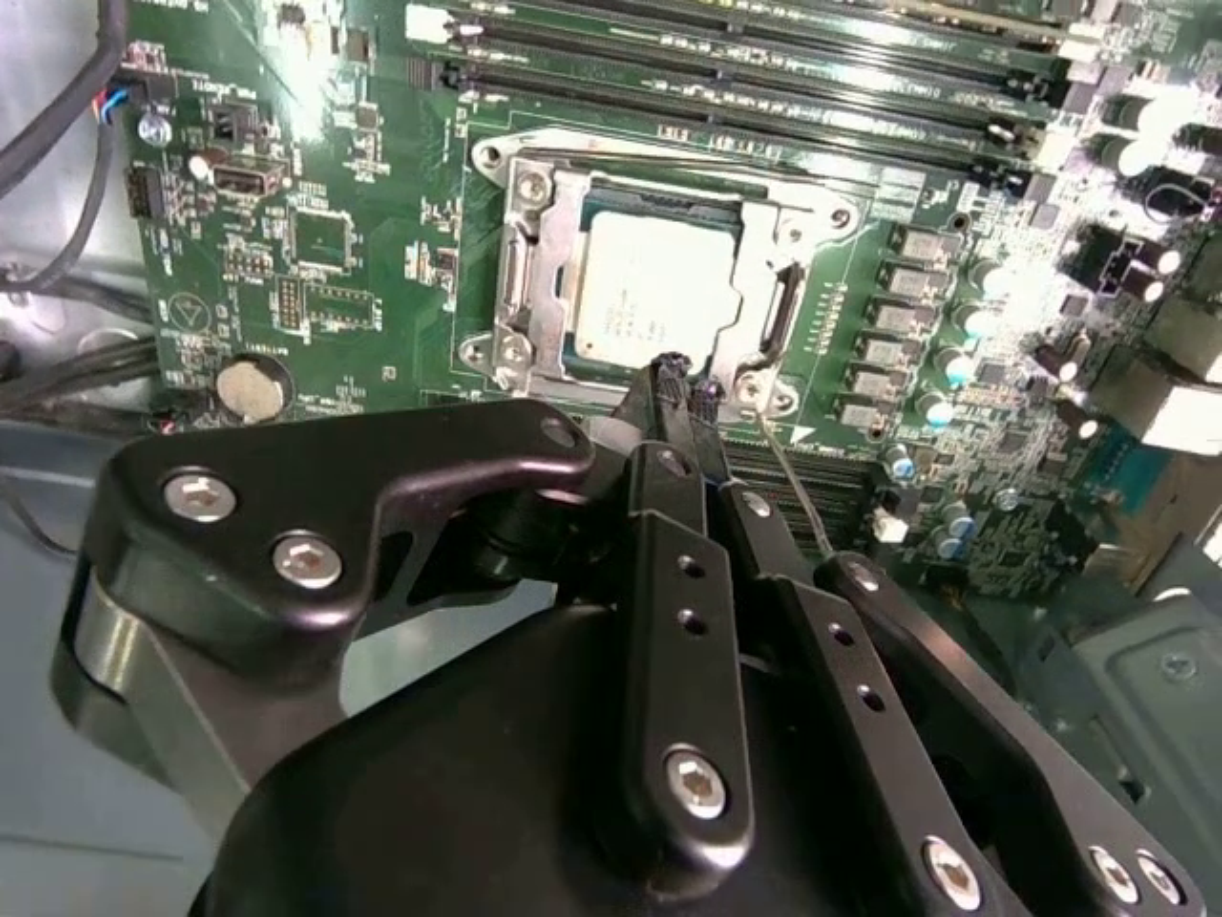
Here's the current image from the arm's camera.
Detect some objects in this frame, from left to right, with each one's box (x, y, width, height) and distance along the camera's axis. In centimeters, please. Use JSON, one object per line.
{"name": "black cable", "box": [44, 277, 109, 46], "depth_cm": 23.4}
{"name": "green motherboard", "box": [122, 0, 1100, 594], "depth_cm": 20.5}
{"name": "black RAM slot", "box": [449, 65, 529, 111], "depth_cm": 18.8}
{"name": "black RAM slot", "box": [531, 0, 477, 90], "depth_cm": 18.0}
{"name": "silver cylindrical capacitor", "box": [882, 443, 33, 38], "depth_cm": 23.2}
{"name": "silver cylindrical capacitor", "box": [916, 390, 39, 38], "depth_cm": 22.2}
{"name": "silver cylindrical capacitor", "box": [930, 527, 34, 33], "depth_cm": 24.7}
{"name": "silver cylindrical capacitor", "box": [936, 348, 40, 40], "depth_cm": 21.5}
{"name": "silver cylindrical capacitor", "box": [941, 501, 35, 38], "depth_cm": 24.2}
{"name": "silver cylindrical capacitor", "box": [953, 304, 46, 34], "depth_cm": 20.8}

